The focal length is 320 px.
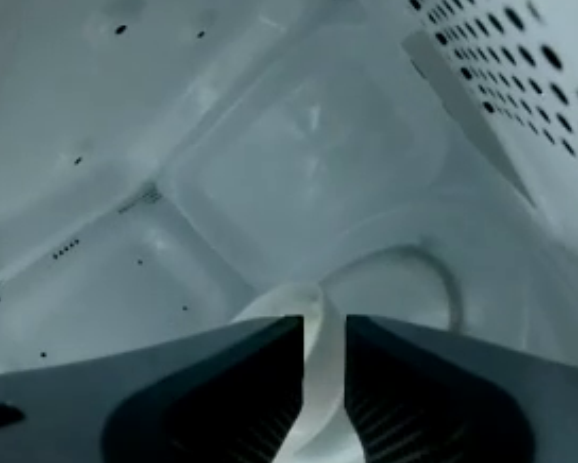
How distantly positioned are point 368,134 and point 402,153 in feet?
0.114

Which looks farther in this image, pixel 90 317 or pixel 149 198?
pixel 149 198

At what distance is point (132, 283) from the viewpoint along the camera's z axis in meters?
0.300

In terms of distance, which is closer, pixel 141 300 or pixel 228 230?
pixel 141 300

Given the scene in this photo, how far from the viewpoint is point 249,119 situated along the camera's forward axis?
0.962 ft

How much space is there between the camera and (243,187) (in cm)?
33.7

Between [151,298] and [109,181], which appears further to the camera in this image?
[151,298]

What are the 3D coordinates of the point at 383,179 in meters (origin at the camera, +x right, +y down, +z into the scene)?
(0.086, -0.046, 0.282)

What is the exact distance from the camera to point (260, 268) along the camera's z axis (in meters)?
0.381

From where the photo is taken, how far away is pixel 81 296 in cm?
25.1

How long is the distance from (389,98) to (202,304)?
278mm

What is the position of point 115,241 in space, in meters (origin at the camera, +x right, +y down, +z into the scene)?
(-0.166, 0.014, 0.299)

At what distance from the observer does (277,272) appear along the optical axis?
37.4 cm

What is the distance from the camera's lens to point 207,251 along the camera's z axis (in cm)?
37.7

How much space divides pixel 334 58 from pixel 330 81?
21 millimetres

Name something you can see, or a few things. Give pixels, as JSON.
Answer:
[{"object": "turntable ring", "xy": [398, 277]}]

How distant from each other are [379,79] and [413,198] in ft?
0.362

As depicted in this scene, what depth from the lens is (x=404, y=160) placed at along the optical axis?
0.876 ft
